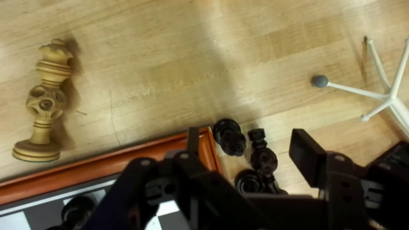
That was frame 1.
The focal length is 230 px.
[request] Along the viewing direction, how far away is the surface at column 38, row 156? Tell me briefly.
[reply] That's 0.200 m.
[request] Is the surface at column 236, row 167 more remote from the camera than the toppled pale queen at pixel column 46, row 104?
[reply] Yes
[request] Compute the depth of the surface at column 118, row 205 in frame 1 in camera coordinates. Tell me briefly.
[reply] 0.086 m.
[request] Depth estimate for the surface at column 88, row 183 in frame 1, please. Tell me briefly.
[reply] Somewhere near 0.220 m.
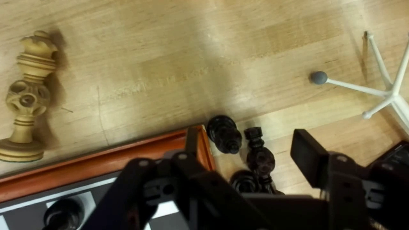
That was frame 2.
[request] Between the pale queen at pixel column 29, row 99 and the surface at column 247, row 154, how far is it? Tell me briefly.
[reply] Looks like 0.192 m.
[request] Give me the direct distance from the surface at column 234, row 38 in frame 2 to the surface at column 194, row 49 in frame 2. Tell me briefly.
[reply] Straight line: 0.038 m.
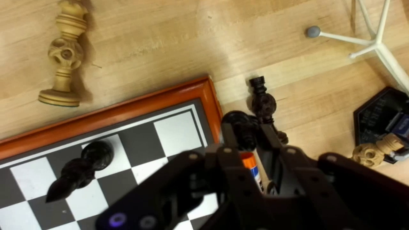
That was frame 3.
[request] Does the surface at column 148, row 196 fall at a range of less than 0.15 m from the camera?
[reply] Yes
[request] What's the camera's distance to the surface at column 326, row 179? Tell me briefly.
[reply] Close to 0.097 m.
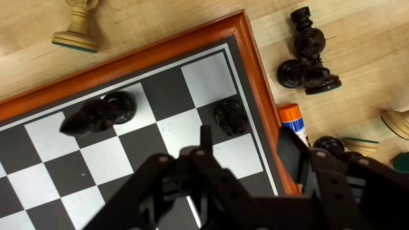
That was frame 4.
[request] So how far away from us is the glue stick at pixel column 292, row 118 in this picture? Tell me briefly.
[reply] 0.221 m or so.
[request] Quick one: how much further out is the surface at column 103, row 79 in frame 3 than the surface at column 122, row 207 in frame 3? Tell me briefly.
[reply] By about 0.168 m.
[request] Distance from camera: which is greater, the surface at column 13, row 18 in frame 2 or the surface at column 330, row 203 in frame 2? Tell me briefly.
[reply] Looks like the surface at column 13, row 18 in frame 2.
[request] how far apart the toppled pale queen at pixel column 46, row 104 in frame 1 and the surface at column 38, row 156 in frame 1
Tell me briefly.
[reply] Best guess: 0.045 m.
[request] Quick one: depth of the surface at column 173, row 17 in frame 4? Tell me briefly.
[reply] Approximately 0.224 m.
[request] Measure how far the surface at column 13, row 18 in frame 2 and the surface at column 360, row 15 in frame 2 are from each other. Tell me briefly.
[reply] About 0.309 m, straight-line.
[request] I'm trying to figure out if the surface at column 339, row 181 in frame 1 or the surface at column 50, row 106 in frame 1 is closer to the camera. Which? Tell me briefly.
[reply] The surface at column 339, row 181 in frame 1 is closest.
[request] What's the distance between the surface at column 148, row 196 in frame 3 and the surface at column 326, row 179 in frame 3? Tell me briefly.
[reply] ~0.072 m
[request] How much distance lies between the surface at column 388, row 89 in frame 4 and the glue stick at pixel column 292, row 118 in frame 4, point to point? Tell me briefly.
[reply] Roughly 0.104 m.
